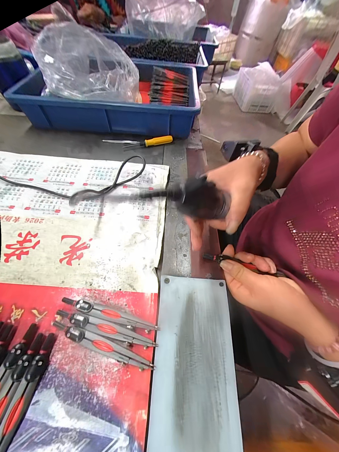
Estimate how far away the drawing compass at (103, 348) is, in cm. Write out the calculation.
Endpoints: (52, 324), (154, 368)
Physical size ≈ 13.2 cm
Size in pixels = √((154 - 52)² + (368 - 324)²) = 111 px
Focal length ≈ 170 px
Depth = focal length · physical size / size in pixels = 170 · 13.2 / 111 = 20.2 cm
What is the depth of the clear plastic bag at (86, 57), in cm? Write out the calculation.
Endpoints: (38, 67), (137, 67)
Physical size ≈ 22.6 cm
Size in pixels = 137 - 38 = 99 px
Depth = focal length · physical size / size in pixels = 170 · 22.6 / 99 = 38.8 cm
